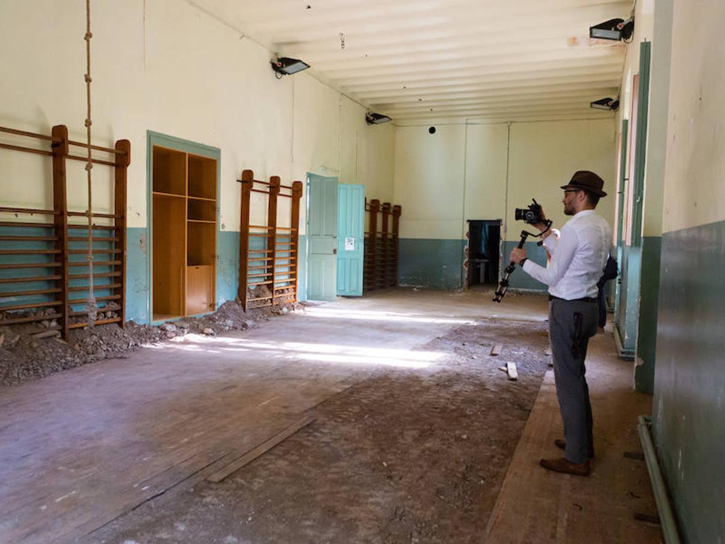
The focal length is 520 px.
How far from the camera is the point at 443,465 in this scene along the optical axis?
2.82 metres

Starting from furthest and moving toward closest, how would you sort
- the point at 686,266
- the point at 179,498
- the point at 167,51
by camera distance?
the point at 167,51
the point at 179,498
the point at 686,266

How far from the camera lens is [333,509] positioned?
234 centimetres

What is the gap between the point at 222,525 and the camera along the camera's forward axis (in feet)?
7.23

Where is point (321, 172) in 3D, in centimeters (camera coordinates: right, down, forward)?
(-80, -197, 1028)

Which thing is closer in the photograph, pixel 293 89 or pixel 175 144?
pixel 175 144

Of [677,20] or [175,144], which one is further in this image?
[175,144]

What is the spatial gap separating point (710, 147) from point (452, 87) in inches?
381

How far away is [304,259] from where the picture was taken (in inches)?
387

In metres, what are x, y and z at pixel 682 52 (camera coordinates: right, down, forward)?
(1.50, -1.02, 2.38)

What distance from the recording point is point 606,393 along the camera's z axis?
4177 millimetres

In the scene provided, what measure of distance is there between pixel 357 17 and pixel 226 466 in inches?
260

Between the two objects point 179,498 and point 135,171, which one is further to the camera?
point 135,171

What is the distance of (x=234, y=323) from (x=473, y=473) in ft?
16.4

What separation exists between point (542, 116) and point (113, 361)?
36.4ft

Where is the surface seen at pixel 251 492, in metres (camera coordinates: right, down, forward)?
(-0.53, 1.05, 2.49)

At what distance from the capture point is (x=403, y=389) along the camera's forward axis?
420 centimetres

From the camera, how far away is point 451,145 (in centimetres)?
1351

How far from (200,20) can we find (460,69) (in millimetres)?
4732

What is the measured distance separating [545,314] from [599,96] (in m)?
5.21

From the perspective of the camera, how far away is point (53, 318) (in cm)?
513

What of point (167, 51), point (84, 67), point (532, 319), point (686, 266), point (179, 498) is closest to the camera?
point (686, 266)

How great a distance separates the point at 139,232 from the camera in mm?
6186
